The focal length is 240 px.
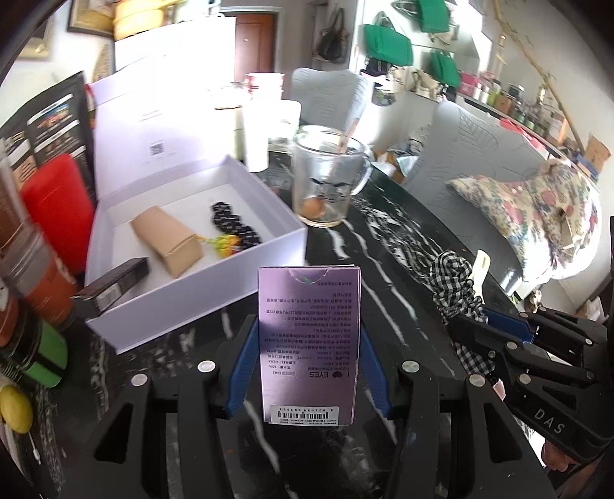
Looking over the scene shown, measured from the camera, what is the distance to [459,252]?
30.5cm

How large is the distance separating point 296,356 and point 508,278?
488 millimetres

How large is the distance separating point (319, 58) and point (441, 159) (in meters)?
2.04

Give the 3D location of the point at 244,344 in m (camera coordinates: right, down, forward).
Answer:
(-0.026, 0.035, 0.093)

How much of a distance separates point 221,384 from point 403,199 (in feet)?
1.34

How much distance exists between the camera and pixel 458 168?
44.6 centimetres

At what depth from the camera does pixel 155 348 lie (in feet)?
0.58

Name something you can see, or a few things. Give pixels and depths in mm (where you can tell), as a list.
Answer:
- glass mug (325, 181)
- dark patterned scrunchie (233, 227): 261 mm
- black marbled table (383, 245): 298 mm
- purple box (310, 341): 109 mm
- tan carton (167, 240): 216 mm
- slim black carton (111, 286): 150 mm

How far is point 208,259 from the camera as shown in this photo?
0.831 ft

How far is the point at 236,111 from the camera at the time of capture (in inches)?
13.75

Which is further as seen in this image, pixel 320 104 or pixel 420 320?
pixel 320 104

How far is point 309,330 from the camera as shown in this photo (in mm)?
110

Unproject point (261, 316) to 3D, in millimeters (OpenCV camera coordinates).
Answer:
(-22, 28, 112)

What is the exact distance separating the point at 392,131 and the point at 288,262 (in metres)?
2.33

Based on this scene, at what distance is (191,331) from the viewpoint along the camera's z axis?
196 mm

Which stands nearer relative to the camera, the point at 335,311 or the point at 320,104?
the point at 335,311

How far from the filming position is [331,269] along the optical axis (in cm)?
11.1

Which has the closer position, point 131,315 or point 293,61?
point 131,315
